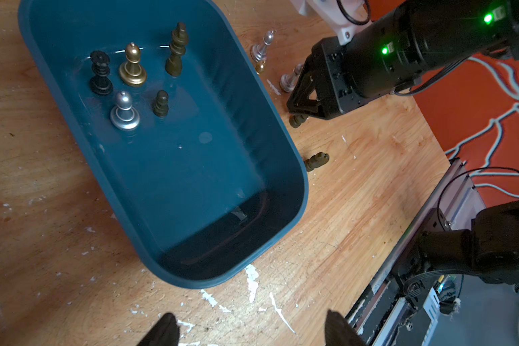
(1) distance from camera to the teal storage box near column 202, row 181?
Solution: 9.6 in
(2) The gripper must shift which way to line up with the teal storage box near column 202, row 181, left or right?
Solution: Left
